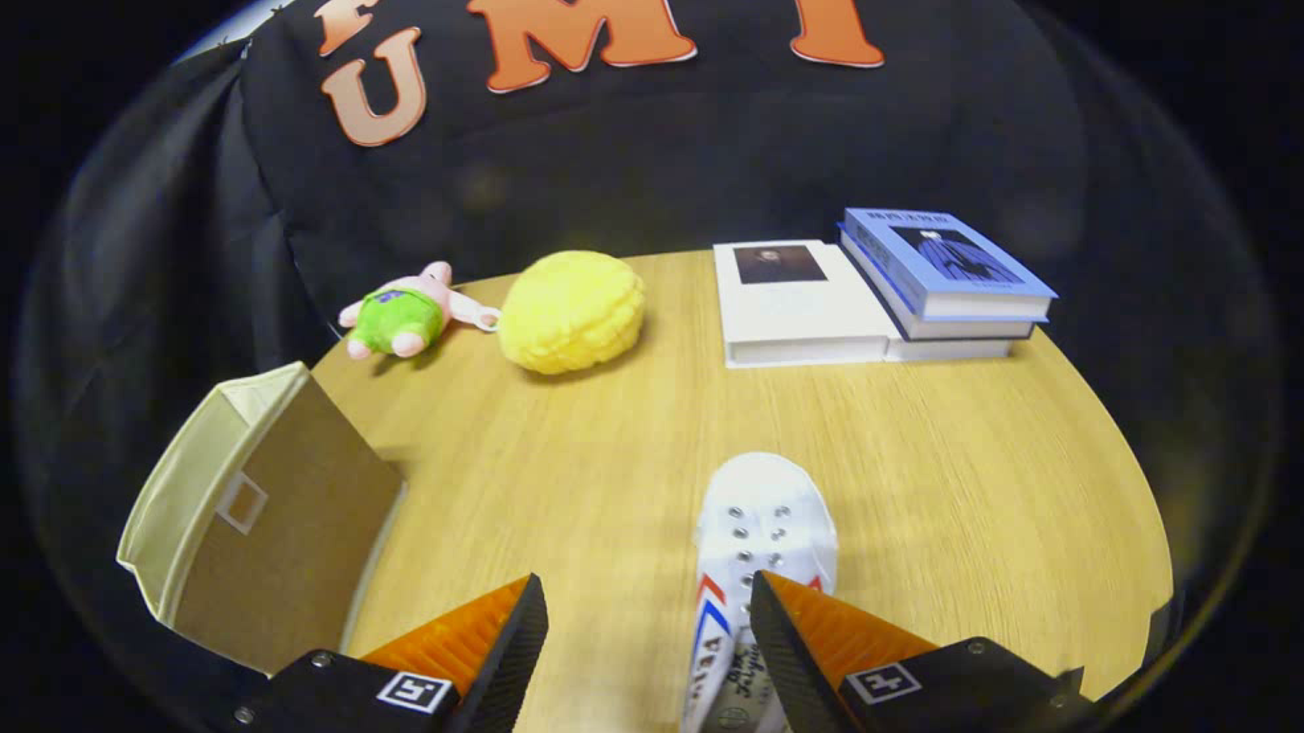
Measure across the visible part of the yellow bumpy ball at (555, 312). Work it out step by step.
Real span: about 14.6 cm
Endpoints: (502, 312), (644, 312)
Span in the image = 644 - 502 = 142 px
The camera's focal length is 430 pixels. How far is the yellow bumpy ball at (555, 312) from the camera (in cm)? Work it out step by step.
Distance = focal length * real span / span in the image = 430 * 14.6 / 142 = 44.2 cm
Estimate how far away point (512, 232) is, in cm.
75.7
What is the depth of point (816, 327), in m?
0.402
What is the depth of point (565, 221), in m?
0.728
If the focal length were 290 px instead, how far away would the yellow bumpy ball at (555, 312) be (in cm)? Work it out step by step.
Distance = focal length * real span / span in the image = 290 * 14.6 / 142 = 29.8 cm
